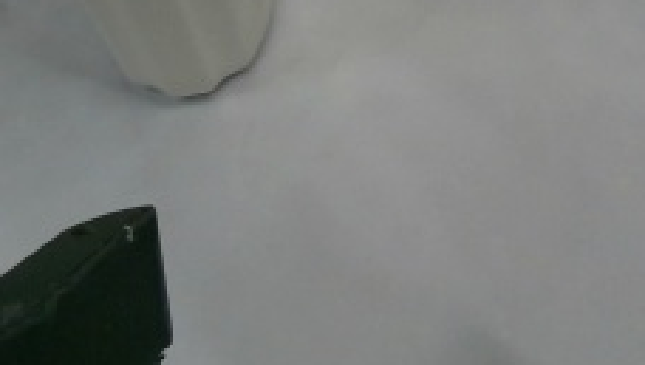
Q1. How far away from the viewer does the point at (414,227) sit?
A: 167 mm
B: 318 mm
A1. A

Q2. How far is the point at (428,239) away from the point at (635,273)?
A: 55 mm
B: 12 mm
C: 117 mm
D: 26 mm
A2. A

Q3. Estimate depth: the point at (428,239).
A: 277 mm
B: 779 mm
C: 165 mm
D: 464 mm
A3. C

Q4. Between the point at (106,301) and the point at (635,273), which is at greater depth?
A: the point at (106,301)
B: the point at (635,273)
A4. B

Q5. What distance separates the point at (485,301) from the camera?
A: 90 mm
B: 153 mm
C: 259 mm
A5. B

